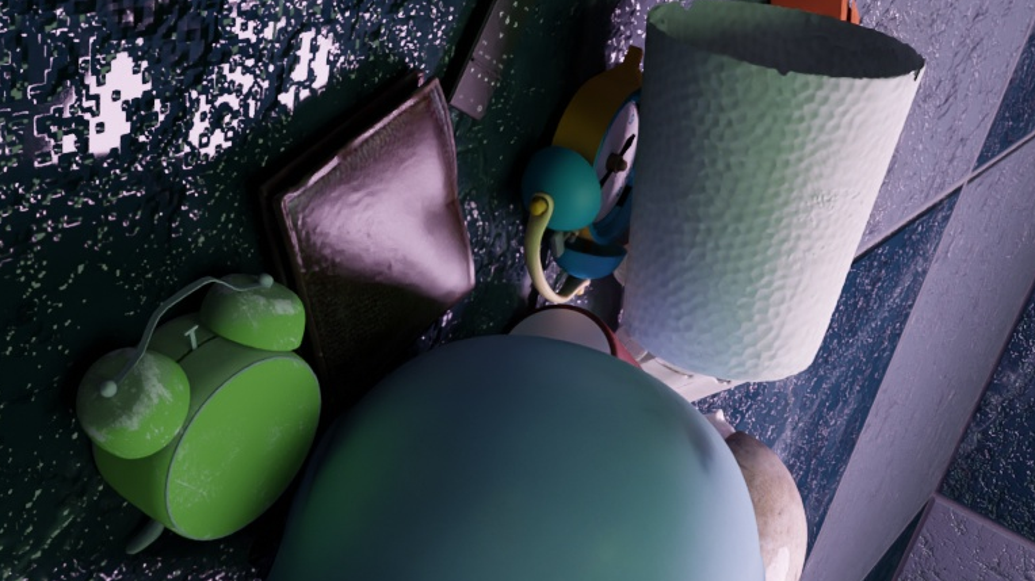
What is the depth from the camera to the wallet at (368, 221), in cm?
52.0
